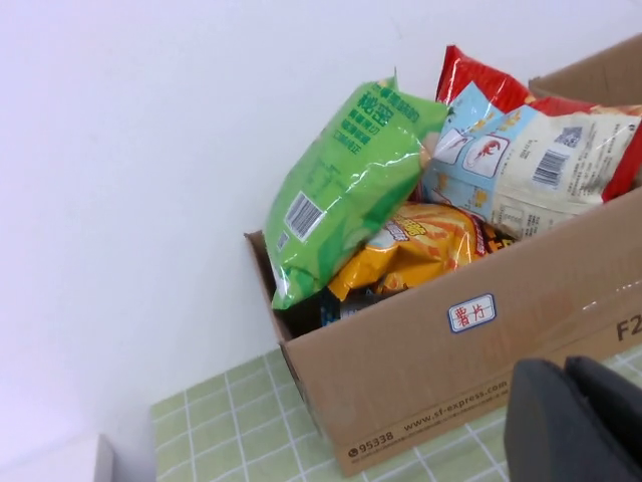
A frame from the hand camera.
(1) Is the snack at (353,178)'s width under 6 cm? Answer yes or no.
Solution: No
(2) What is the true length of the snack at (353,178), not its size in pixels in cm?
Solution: I make the snack at (353,178) about 17.8 cm.
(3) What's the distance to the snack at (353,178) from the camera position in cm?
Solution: It's roughly 46.4 cm from the lens.
